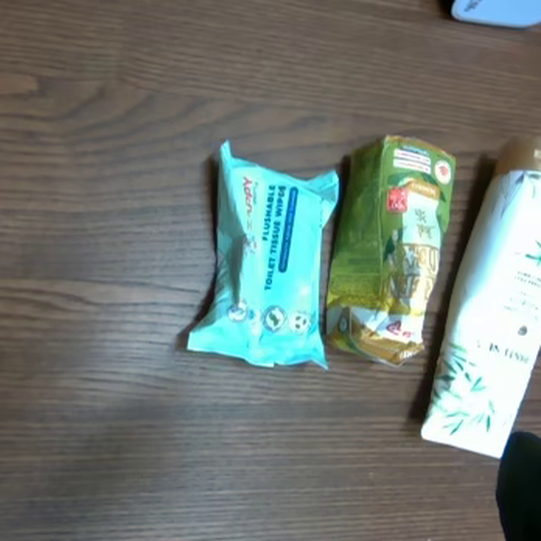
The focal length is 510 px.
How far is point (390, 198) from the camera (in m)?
0.296
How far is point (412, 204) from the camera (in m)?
0.295
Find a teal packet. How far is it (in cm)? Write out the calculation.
Position in the image: (260, 325)
Edge pixels: (255, 364), (287, 176)
Span in the image = √((287 − 255)² + (364 − 176)²) = 191 px
Real span ≈ 11.0 cm
Distance = focal length × real span ÷ span in the image = 510 × 11.0 ÷ 191 = 29.4 cm
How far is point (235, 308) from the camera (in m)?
0.280
